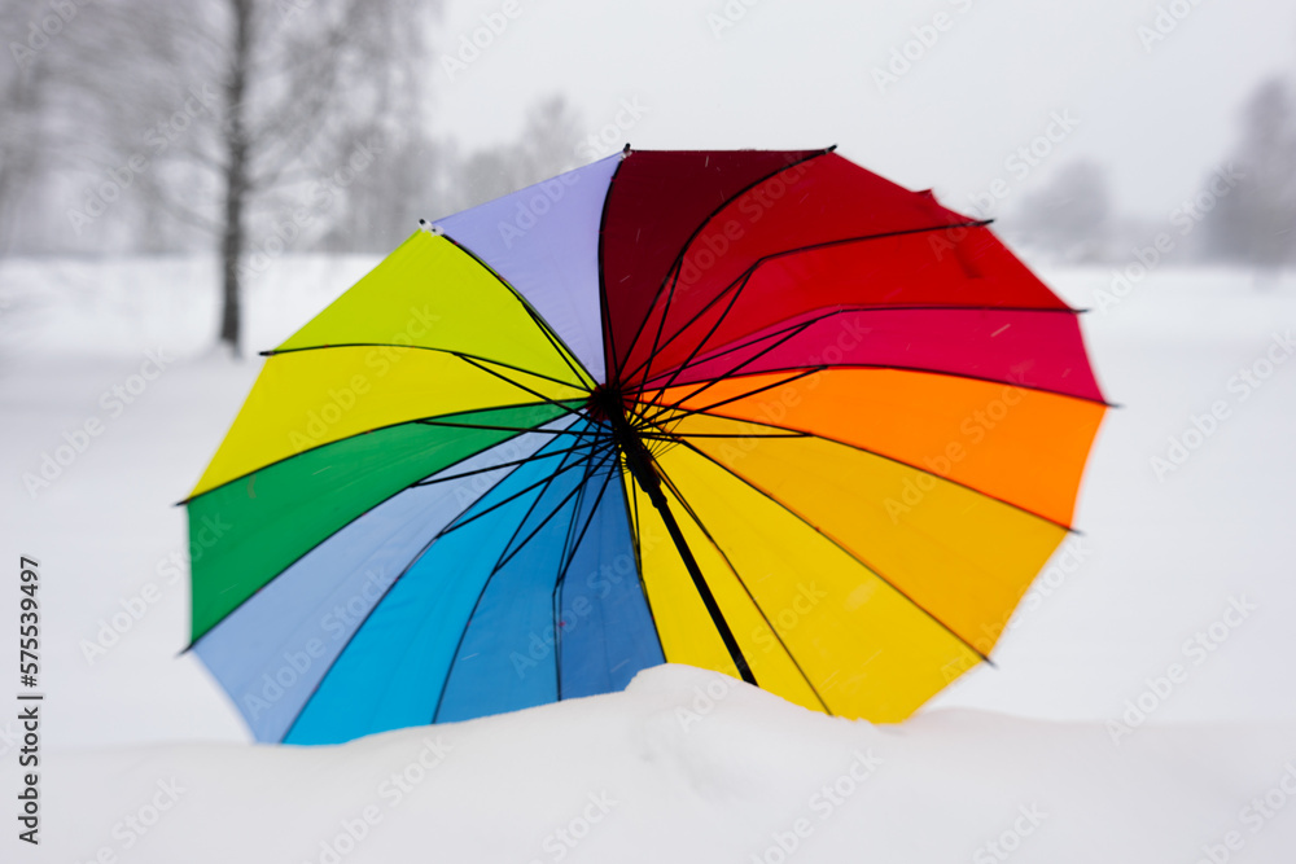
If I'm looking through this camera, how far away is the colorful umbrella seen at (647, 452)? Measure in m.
around 1.061 metres
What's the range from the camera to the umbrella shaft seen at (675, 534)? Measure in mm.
around 1052 millimetres
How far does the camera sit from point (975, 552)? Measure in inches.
around 42.9 inches
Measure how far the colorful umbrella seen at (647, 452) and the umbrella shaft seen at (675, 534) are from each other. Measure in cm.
around 9.4 centimetres
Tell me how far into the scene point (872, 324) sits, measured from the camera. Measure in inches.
around 43.4 inches
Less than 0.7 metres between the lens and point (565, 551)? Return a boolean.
false
